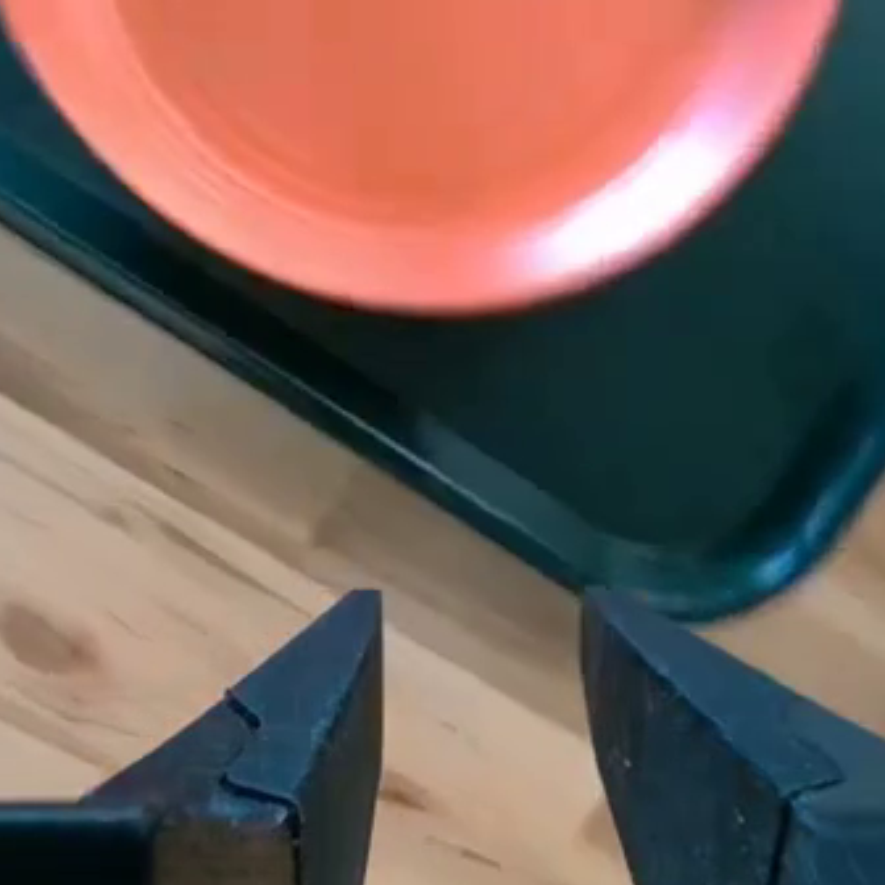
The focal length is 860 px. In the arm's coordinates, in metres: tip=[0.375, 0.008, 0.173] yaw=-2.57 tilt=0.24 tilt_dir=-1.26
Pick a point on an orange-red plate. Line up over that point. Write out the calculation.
Orange-red plate: at (433, 156)
Going straight down, the gripper lands at: (411, 469)
Gap right in the picture ~ 0.007 m
Gap up in the picture ~ 0.100 m
Picture right, in the arm's axes = (cos(yaw), sin(yaw)) = (cos(-2.57), sin(-2.57)) = (-0.841, -0.541)
Picture up, in the arm's axes = (-sin(yaw), cos(yaw)) = (0.541, -0.841)
Move = gap right * picture right + gap up * picture up = 0.007 * (-0.841, -0.541) + 0.100 * (0.541, -0.841) = (0.048, -0.088) m
New position = tip + move = (0.375, 0.008) + (0.048, -0.088) = (0.423, -0.080) m
Length of the move = sqrt(0.048**2 + (-0.088)**2) = 0.100 m
Lined up before moving (within 0.02 m)? 0.100 >= 0.02, so no
